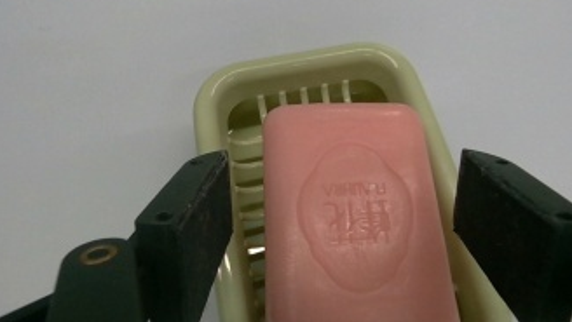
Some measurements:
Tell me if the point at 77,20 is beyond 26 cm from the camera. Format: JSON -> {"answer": false}
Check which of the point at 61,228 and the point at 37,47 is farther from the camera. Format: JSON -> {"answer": "point at 37,47"}
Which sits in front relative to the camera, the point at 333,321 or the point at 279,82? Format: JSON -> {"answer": "point at 333,321"}
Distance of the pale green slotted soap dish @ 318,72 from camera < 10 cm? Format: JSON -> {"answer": false}
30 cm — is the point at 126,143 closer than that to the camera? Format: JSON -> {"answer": true}
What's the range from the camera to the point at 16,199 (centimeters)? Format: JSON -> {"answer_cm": 15.8}
